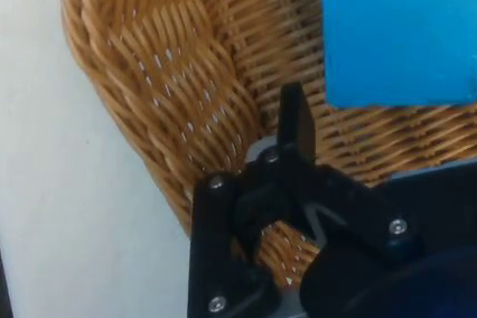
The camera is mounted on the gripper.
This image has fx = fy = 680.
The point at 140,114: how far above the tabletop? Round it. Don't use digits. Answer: seven centimetres
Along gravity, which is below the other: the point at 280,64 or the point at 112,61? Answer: the point at 280,64
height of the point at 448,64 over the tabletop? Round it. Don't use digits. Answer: seven centimetres
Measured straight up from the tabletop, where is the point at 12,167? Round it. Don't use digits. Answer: zero centimetres
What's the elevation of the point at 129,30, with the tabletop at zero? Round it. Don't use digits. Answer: five centimetres
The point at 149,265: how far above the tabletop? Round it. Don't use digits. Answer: zero centimetres
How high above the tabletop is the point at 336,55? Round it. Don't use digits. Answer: seven centimetres
